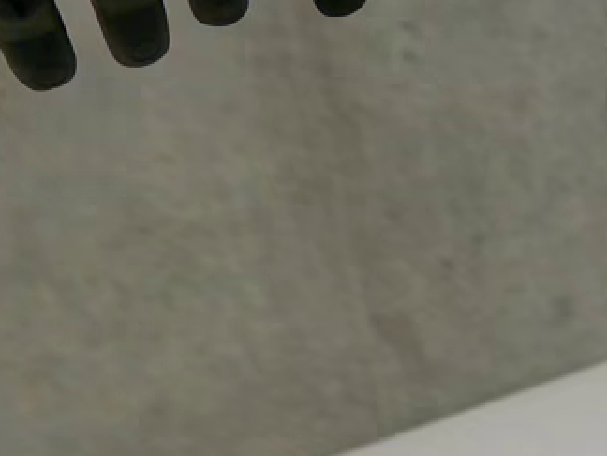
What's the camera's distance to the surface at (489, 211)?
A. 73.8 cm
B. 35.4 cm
A.
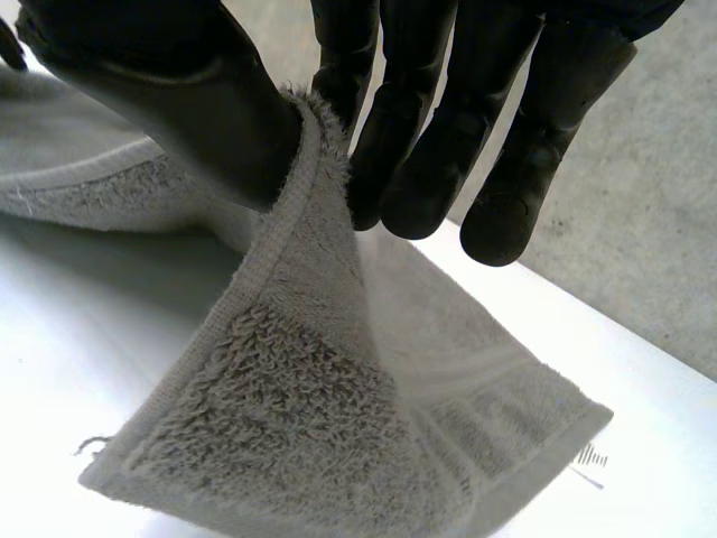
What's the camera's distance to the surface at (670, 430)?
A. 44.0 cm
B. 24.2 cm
A.
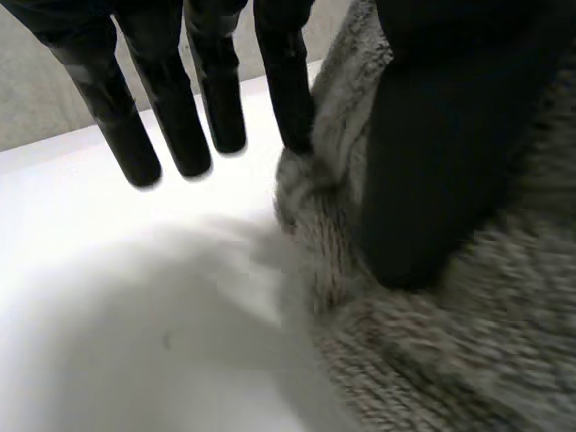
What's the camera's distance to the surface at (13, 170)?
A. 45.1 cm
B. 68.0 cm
A.
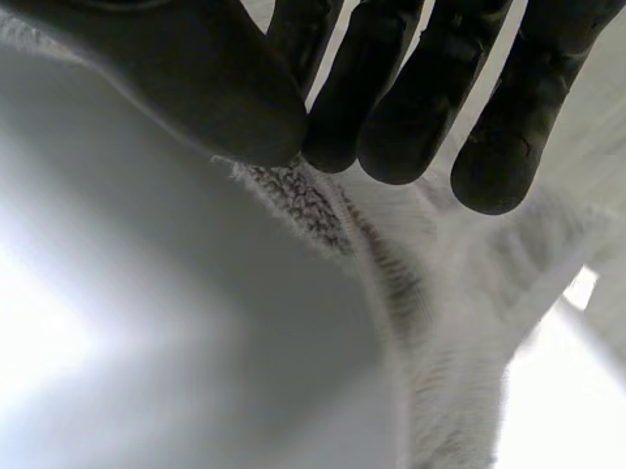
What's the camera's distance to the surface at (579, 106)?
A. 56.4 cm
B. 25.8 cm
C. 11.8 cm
A.
